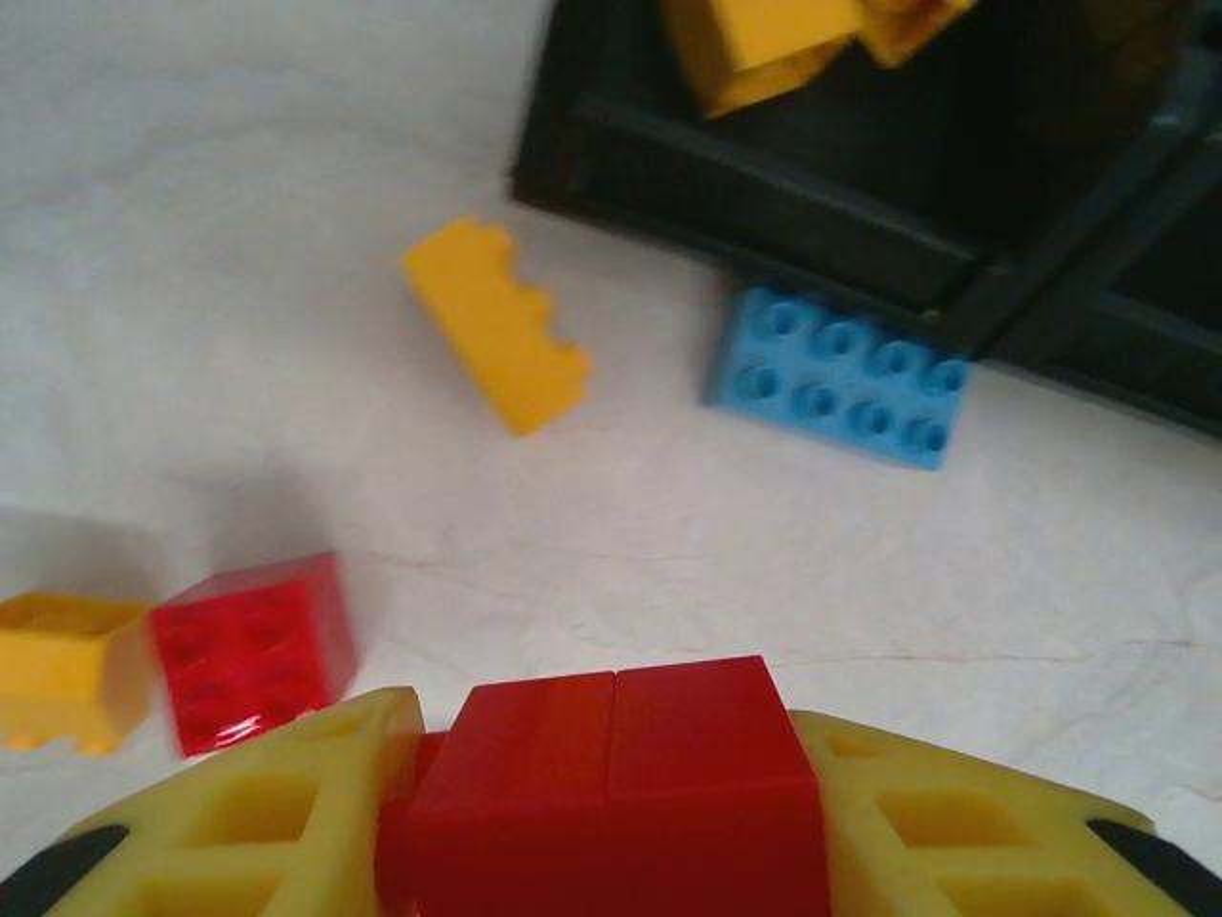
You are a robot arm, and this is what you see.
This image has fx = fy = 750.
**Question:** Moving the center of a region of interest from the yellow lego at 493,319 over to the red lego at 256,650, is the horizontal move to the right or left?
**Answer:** left

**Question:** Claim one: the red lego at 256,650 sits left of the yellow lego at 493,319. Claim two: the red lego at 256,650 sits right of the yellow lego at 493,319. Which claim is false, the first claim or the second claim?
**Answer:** the second claim

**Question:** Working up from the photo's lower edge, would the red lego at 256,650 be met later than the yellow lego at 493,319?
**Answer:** no

